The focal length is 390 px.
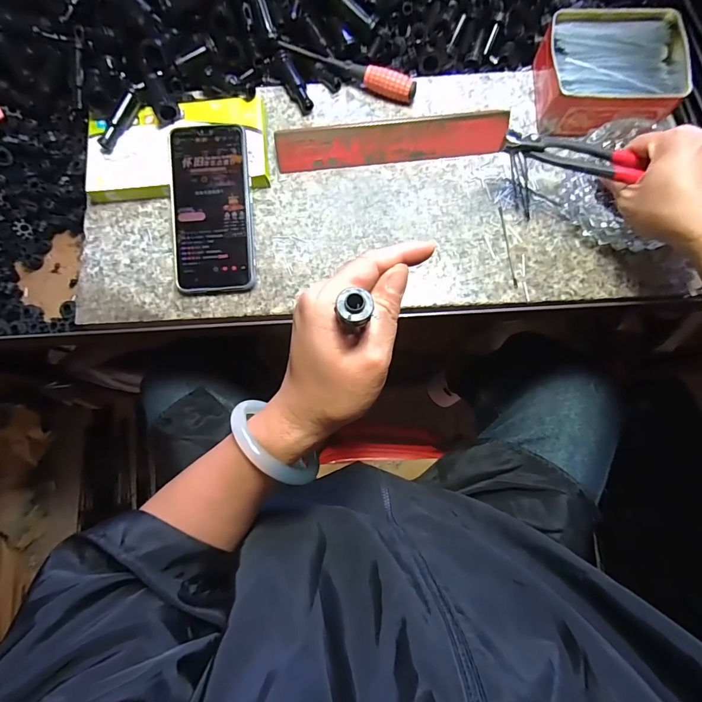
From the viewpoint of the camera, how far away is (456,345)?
0.895 metres

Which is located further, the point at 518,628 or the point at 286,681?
the point at 518,628

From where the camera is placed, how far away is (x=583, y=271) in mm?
374

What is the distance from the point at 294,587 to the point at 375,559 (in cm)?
6.2

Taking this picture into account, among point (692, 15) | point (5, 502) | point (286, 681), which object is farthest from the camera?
point (5, 502)

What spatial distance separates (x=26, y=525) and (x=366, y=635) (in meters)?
1.275

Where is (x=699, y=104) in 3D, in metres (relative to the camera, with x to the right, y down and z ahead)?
(0.337, -0.238, 0.377)

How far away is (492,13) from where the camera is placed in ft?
1.372

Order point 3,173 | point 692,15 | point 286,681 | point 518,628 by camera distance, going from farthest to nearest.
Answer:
point 3,173 → point 692,15 → point 518,628 → point 286,681

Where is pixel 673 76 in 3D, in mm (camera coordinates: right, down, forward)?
(312, -265, 376)

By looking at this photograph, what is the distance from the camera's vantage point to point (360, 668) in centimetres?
20.5

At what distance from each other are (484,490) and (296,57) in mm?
534

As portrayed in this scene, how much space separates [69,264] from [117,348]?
0.328 m

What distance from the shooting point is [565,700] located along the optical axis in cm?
20.1

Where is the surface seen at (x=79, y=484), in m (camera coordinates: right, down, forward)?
(-0.794, 0.389, 1.139)

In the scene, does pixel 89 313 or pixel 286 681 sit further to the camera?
pixel 89 313

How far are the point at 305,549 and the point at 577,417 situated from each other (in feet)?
1.222

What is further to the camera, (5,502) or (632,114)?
(5,502)

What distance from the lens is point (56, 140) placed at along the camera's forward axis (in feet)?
1.373

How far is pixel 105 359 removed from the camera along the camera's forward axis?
71.6 cm

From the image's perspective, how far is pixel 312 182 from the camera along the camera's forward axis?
40.3cm

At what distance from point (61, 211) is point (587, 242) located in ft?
1.771

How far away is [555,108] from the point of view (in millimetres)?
377
